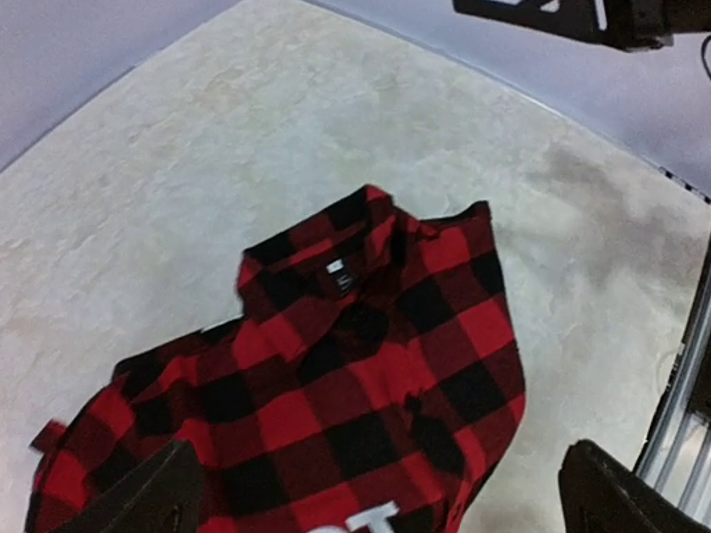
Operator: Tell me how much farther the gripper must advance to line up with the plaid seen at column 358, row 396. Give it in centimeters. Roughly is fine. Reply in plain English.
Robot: Along the tool axis, the plaid seen at column 358, row 396 sits beyond the tool tip by 17 cm.
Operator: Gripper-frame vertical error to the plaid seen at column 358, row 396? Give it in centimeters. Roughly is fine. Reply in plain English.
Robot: The up/down offset of the plaid seen at column 358, row 396 from the tool axis, in the gripper frame, is 14 cm down.
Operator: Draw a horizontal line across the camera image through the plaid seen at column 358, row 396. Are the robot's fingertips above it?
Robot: Nope.
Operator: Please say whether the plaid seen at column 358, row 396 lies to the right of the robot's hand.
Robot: Nope.
